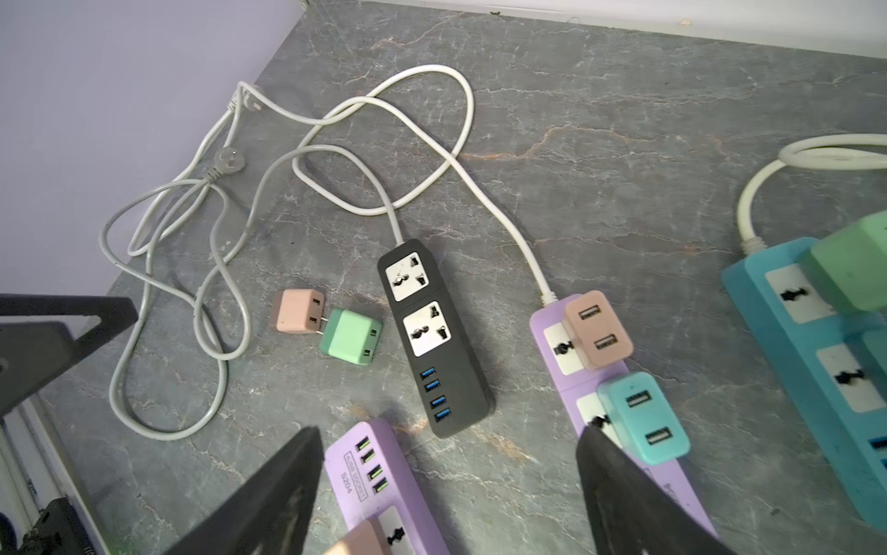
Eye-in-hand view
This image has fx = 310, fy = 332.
Q: How far and in which direction is the green plug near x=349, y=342 from the gripper's fingertips? Give it as x, y, z in millimetres using camera axes x right, y down, z forward.
A: (-89, 14, 193)
Q: If the gripper's fingertips are the origin and the axes are the camera's (x right, y down, z forward), what are the socket strip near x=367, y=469's coordinates in millimetres?
A: (-61, 97, 149)
Q: Could you estimate how far the teal adapter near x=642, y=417 is from the gripper's fingertips in each direction? Please give signed x, y, z in millimetres, where the axes are x right, y down, z forward.
A: (106, 25, 74)
